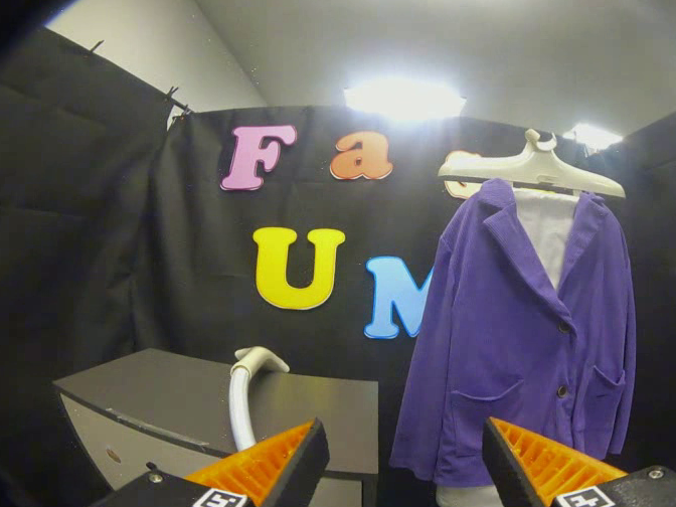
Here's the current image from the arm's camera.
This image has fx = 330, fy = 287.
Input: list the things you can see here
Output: a purple jacket on a pale hanger, colourful letters, a black curtain, a dark-topped cabinet, a white stick-like thing with a beige handle, ceiling lights and orange gripper fingers.
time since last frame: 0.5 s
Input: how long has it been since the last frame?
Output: 0.5 seconds
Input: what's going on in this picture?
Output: a gripper with two orange fingers faces a jacket on a hanger and a dark-topped cabinet, with colourful letters stuck on a black curtain behind them.
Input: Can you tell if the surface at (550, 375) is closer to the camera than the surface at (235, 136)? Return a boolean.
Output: True
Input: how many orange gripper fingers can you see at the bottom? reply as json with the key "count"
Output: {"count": 2}
